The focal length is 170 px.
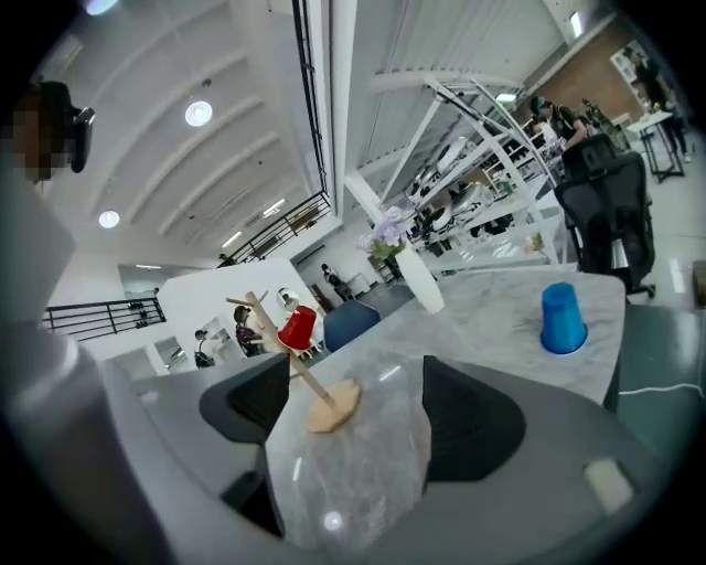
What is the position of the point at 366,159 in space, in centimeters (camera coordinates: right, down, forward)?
(27.2, -232.4, 294.4)

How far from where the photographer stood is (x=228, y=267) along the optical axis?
327.9cm

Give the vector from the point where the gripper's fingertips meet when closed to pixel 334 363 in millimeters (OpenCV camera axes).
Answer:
(-62, 278, 473)

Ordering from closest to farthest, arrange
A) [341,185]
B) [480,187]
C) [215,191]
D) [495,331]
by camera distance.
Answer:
[495,331]
[480,187]
[341,185]
[215,191]

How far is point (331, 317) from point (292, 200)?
8.18 meters

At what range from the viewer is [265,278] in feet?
11.08

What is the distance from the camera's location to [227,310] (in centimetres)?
318.1

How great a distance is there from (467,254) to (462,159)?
114.8cm

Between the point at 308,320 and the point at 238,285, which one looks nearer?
the point at 308,320

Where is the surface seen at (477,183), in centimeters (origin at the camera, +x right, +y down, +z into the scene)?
(118.5, -87.8, 125.9)

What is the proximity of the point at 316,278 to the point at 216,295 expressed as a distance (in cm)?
307.8

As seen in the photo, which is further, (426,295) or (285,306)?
(285,306)

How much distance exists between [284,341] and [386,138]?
3600mm

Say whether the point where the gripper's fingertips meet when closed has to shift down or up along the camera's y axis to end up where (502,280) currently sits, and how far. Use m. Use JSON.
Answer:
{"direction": "up", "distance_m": 0.038}

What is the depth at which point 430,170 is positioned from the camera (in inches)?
56.26

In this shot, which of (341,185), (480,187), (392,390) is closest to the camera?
(392,390)

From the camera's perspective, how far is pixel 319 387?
345 millimetres

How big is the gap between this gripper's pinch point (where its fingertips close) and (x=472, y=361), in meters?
0.27

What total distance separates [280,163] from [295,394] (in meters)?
7.54

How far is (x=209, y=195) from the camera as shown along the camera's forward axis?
177.77 inches

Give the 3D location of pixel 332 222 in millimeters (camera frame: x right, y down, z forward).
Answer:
(-636, -1638, 4986)

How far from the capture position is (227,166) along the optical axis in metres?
4.14

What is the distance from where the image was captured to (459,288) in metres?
0.49

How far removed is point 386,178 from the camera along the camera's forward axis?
4187 mm

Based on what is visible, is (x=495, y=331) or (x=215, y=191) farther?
(x=215, y=191)

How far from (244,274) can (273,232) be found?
7.525ft

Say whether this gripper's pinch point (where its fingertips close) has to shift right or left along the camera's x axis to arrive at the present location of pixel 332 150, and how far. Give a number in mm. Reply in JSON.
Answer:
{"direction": "left", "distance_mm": 313}
